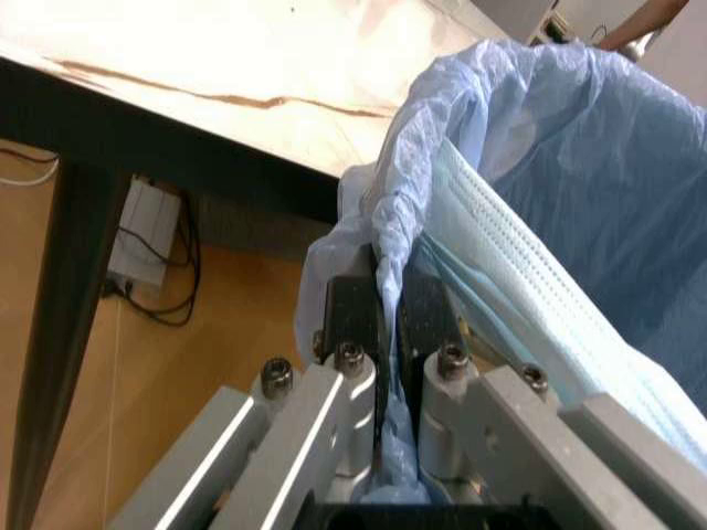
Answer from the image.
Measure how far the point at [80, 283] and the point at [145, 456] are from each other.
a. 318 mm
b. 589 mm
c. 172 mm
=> b. 589 mm
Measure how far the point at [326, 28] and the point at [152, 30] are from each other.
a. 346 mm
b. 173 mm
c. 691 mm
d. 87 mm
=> b. 173 mm
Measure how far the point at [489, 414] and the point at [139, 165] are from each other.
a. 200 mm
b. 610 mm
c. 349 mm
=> a. 200 mm
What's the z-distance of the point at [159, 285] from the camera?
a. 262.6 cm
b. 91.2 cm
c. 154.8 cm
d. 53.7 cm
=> b. 91.2 cm
